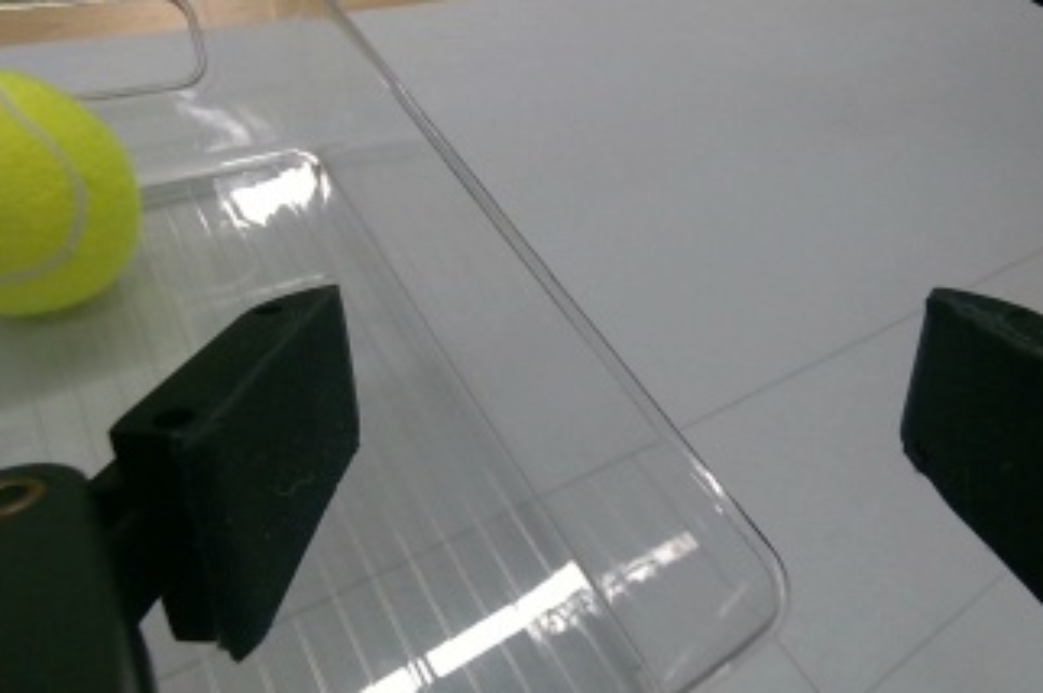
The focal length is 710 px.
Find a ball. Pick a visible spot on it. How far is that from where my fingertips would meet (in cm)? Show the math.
Where the fingertips would meet: pixel (617, 358), depth ≈ 10.8 cm
Ball: pixel (14, 192), depth ≈ 17.5 cm
Forward = object depth − fingertip depth = 17.5 − 10.8 = 6.7 cm
Right of the fingertips ≈ -14.8 cm
Down from the fingertips ≈ -4.5 cm
Distance = √(forward² + right² + down²) = √(6.7² + (-14.8)² + (-4.5)²) = 16.9 cm
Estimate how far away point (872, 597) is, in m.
0.203
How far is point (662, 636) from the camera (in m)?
0.185
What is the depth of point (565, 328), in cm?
24.9
